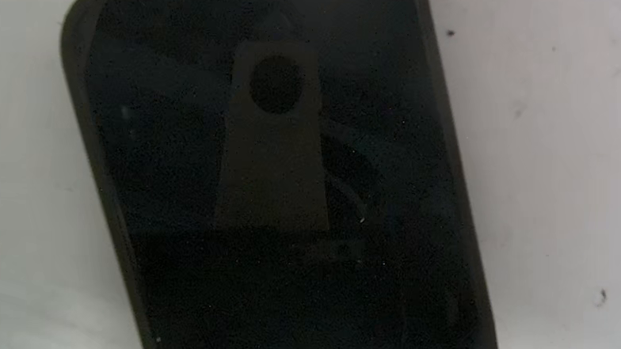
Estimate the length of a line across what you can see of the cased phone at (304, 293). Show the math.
True size ≈ 7.6 cm
Edge pixels: (138, 329), (480, 256)
Size in the image = √((480 − 138)² + (329 − 256)²) = 350 px
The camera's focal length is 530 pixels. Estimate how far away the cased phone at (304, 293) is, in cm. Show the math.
Depth = focal length × true size ÷ size in the image = 530 × 7.6 ÷ 350 = 11.5 cm
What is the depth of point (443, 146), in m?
0.12
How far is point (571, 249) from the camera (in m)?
0.13
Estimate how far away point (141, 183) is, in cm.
11.0
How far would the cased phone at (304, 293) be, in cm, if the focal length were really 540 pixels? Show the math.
Depth = focal length × true size ÷ size in the image = 540 × 7.6 ÷ 350 = 11.7 cm
